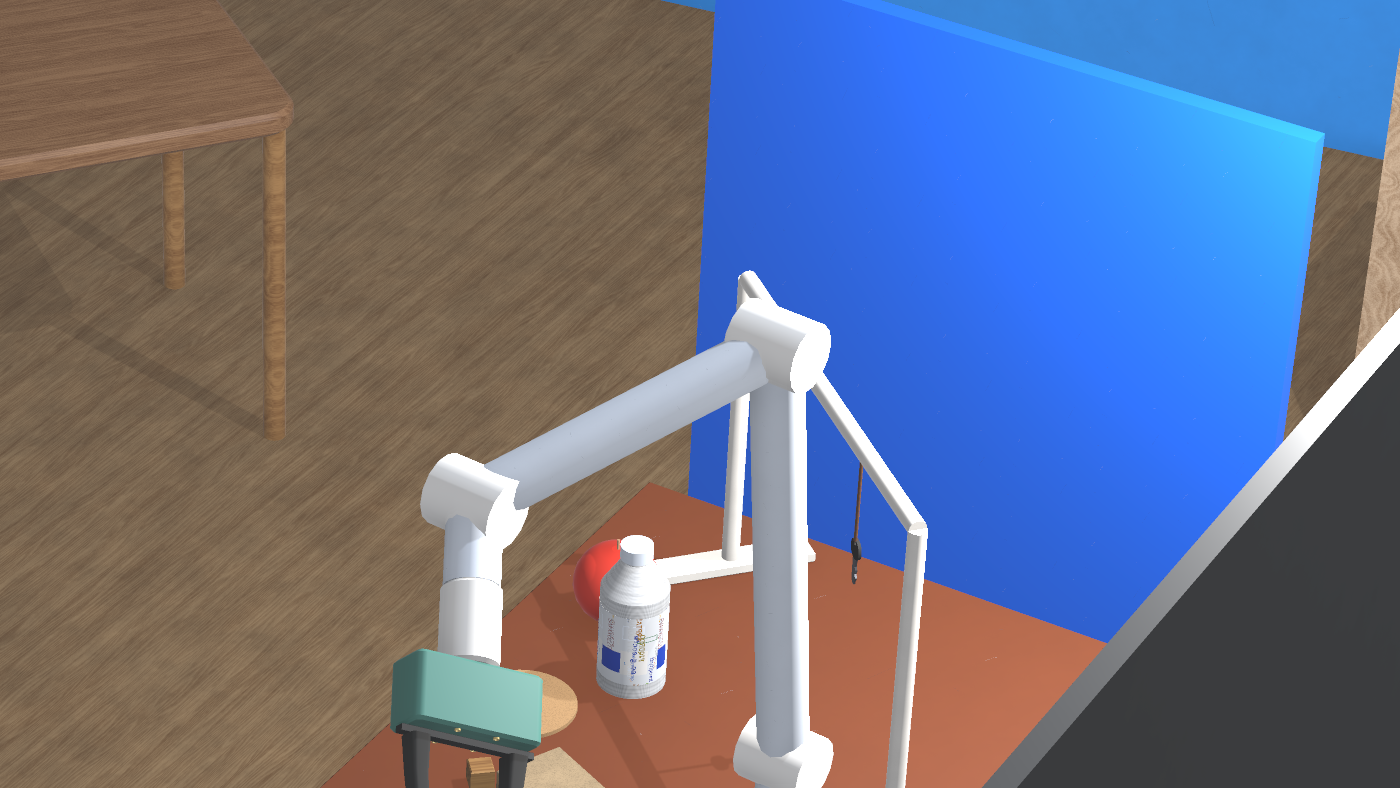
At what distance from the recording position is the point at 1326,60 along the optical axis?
6447 millimetres

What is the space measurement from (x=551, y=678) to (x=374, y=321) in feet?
5.99

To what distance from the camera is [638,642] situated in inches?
164.91

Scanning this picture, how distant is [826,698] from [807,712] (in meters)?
0.37

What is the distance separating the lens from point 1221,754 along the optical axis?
356.5 centimetres

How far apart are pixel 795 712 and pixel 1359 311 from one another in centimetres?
245.3

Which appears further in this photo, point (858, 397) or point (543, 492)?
point (858, 397)

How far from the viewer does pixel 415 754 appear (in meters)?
3.49

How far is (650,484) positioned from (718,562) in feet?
0.52

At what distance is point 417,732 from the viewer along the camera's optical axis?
3497 mm

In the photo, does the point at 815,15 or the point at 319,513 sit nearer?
the point at 815,15

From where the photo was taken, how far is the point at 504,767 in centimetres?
354.3

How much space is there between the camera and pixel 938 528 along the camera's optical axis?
4.50 metres

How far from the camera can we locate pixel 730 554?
4.39 meters

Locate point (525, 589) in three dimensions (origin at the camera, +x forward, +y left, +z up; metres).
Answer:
(5.517, 0.205, -0.230)

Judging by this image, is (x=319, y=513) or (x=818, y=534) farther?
(x=319, y=513)

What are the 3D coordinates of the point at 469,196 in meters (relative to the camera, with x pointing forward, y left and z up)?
(6.286, 0.309, 0.265)
